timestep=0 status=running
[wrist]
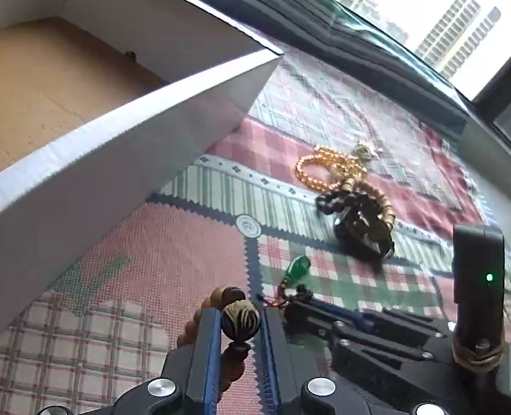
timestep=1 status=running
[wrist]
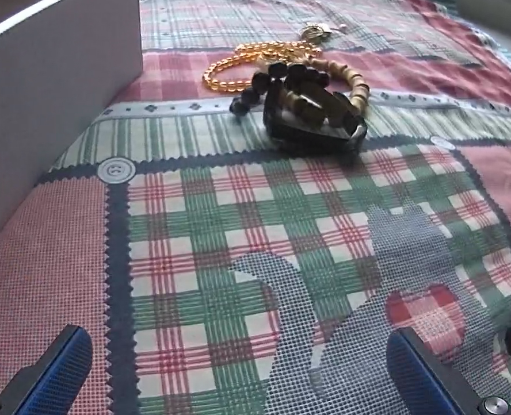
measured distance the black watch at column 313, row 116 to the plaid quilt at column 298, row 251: 11.8 cm
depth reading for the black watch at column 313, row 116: 25.5 cm
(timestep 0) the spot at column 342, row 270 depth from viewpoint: 32.8 cm
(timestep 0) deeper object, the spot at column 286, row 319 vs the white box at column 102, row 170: the spot at column 286, row 319
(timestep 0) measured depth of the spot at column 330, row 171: 42.6 cm
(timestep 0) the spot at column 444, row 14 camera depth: 80.8 cm
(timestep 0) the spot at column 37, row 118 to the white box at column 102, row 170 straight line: 16.0 cm
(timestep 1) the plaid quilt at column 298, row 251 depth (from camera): 18.1 cm
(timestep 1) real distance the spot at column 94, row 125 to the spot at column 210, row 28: 20.8 cm
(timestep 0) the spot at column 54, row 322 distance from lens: 17.0 cm
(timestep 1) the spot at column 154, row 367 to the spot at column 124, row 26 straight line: 23.8 cm
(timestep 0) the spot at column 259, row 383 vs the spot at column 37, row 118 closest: the spot at column 259, row 383
